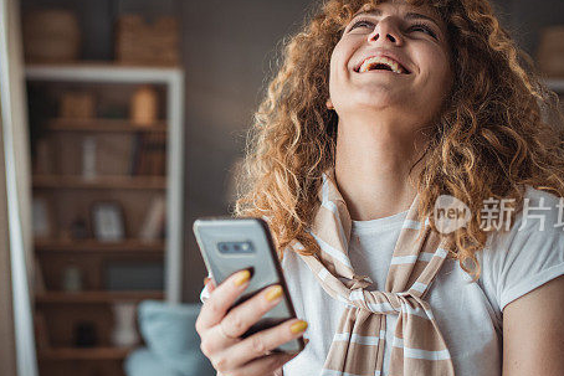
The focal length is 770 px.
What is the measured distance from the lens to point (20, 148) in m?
3.50

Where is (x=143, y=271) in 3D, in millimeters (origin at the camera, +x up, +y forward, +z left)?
(-492, 4477, 818)

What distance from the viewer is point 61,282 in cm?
453

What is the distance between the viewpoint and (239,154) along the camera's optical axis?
4.90m

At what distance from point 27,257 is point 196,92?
168 centimetres

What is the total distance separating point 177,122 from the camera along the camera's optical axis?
14.3 feet

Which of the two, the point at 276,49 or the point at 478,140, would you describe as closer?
the point at 478,140

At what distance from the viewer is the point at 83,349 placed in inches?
172

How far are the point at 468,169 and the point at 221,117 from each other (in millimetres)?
3929

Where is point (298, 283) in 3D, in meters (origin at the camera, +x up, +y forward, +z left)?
(-0.14, 1.10, -0.02)

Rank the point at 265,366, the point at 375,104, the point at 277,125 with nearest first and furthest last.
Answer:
the point at 265,366
the point at 375,104
the point at 277,125

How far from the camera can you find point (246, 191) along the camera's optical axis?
1450 millimetres

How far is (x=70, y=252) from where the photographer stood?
458 cm

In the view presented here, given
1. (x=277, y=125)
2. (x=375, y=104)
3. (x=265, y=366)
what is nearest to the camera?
(x=265, y=366)

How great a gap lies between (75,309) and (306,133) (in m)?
3.63

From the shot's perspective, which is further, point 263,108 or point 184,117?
point 184,117

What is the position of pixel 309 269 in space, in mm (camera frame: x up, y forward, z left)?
(-117, 1098, -39)

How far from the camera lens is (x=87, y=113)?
14.6 ft

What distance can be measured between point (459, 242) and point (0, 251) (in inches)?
69.6

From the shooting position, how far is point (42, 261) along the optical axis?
4.54 metres

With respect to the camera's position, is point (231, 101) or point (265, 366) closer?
point (265, 366)

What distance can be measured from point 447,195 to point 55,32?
371 centimetres

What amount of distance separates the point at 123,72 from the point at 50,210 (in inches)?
36.7
